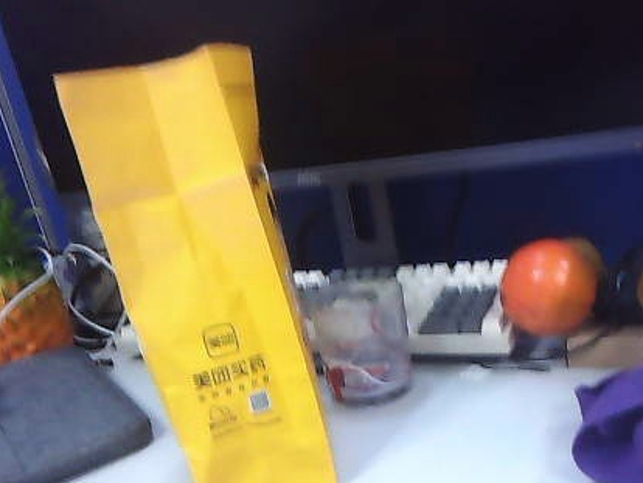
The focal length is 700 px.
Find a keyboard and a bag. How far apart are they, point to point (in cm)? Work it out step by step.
Keyboard: pixel (455, 317), depth: about 63.1 cm
Bag: pixel (165, 137), depth: about 38.9 cm
Offset across the image: about 20.6 cm
Depth offset = 63.1 - 38.9 = 24.2 cm
Straight-line distance = sqrt(offset across the image^2 + depth offset^2) = sqrt(20.6^2 + 24.2^2) = 31.8 cm
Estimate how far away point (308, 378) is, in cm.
45.1
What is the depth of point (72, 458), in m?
0.556
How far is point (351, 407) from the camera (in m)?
0.595
